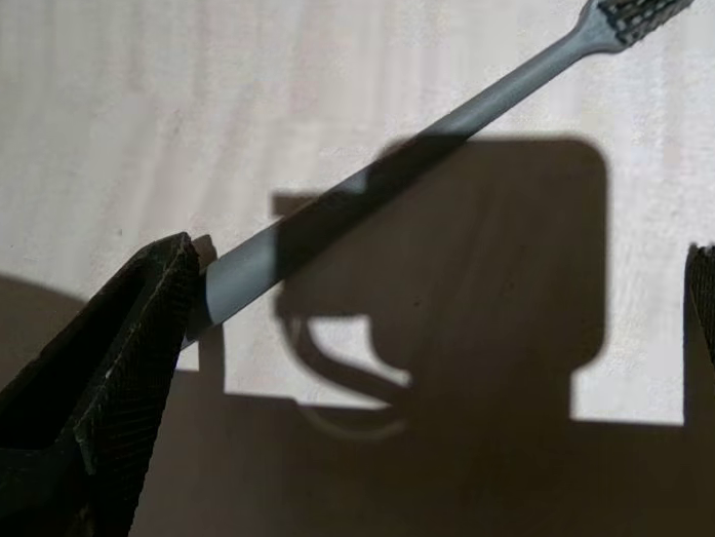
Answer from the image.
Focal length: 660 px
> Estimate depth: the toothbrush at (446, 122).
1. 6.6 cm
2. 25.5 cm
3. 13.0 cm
3
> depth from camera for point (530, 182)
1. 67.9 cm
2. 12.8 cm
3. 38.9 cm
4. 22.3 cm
2
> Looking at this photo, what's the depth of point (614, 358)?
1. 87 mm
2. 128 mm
2
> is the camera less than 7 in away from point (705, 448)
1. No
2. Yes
2
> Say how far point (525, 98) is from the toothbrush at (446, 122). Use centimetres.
1.6 cm
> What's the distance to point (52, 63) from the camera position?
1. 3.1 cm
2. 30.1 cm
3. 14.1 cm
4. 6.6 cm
3
